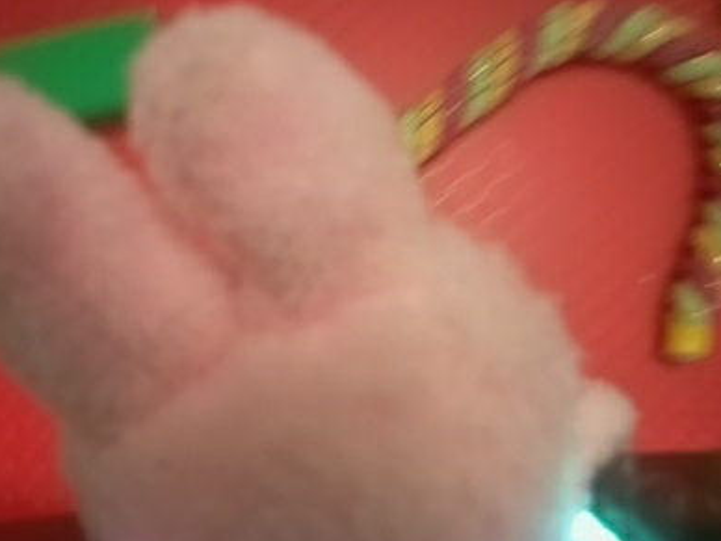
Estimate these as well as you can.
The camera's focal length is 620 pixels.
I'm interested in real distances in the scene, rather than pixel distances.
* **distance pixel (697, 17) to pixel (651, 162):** 2 inches
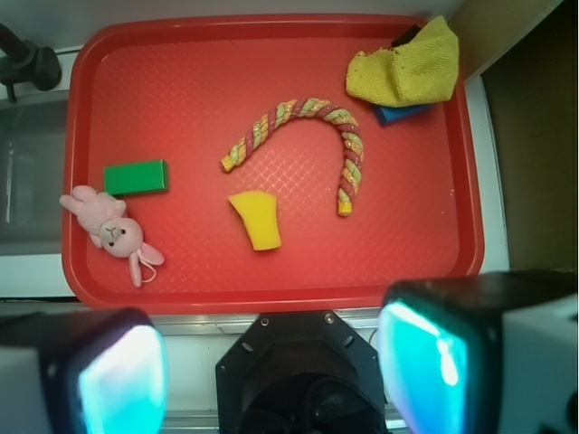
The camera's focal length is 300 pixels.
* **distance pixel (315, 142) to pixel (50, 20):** 12 inches
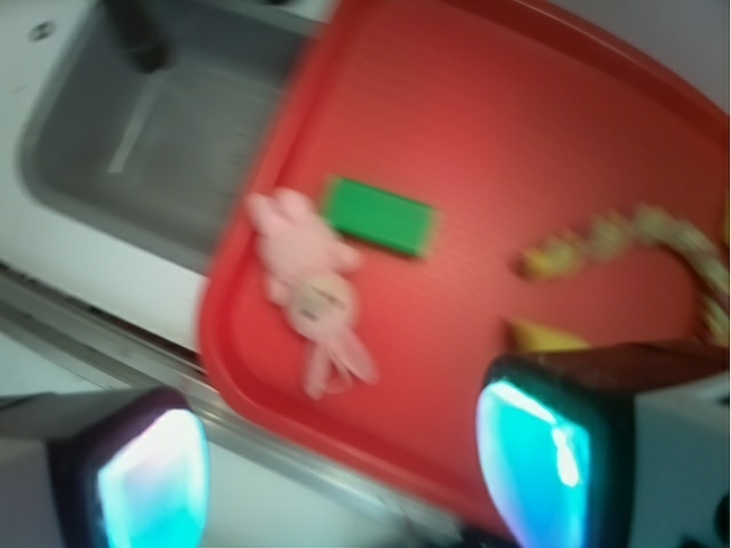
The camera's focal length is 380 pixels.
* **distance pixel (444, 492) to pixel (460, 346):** 3 inches
